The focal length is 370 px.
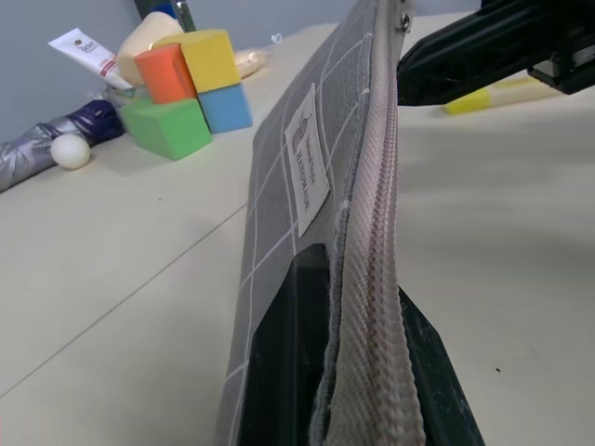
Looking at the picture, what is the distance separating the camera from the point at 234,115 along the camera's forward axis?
1.372 ft

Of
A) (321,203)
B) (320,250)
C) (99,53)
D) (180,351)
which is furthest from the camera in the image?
(99,53)

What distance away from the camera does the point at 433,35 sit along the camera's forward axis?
159 mm

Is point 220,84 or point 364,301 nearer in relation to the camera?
point 364,301

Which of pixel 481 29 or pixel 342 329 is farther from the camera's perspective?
pixel 481 29

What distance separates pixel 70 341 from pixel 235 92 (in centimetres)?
29.4

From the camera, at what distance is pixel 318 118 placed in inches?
5.15

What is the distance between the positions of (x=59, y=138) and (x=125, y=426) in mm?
401

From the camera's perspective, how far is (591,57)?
0.150 m

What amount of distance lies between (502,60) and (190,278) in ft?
0.674

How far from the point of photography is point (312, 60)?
167mm

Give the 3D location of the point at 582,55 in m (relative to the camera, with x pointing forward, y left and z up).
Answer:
(0.149, -0.118, 0.070)

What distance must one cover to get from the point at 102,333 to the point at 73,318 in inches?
1.23

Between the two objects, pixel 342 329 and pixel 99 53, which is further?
pixel 99 53

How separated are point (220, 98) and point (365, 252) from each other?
382 millimetres

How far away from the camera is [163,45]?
1.325 ft

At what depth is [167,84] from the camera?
1.285 ft

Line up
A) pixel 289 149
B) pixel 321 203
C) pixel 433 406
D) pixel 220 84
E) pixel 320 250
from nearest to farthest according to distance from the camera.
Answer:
pixel 433 406 → pixel 320 250 → pixel 321 203 → pixel 289 149 → pixel 220 84

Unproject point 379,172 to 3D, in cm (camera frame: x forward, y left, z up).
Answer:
(7.7, -1.7, 1.1)

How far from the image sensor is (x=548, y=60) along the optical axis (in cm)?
15.9

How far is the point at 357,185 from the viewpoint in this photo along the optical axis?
76 millimetres

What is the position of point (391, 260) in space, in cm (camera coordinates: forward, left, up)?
(6.6, -1.7, -0.6)

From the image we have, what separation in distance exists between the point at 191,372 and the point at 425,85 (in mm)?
174
